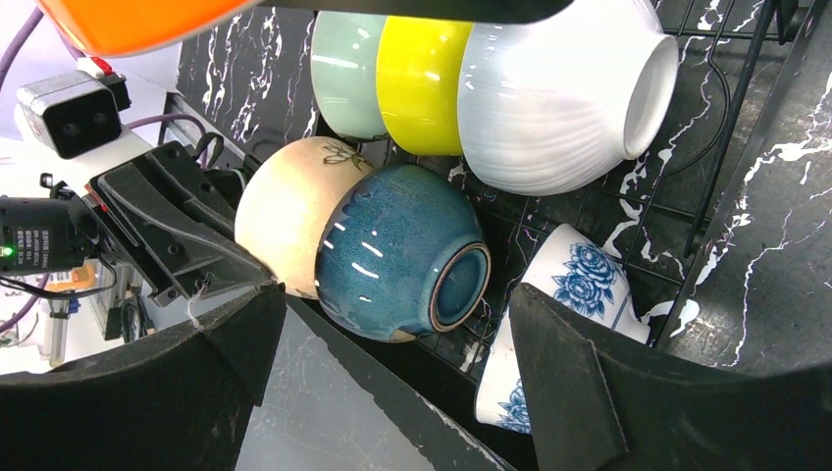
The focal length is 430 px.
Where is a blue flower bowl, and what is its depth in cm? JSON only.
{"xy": [402, 262], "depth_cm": 23.9}
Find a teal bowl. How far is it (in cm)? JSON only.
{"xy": [347, 31], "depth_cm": 25.4}
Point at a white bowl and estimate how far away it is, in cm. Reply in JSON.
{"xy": [567, 78], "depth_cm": 17.3}
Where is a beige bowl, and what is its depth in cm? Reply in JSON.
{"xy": [304, 179], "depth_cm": 25.9}
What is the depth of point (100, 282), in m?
0.935
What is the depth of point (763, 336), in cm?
22.4
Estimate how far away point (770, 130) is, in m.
0.218
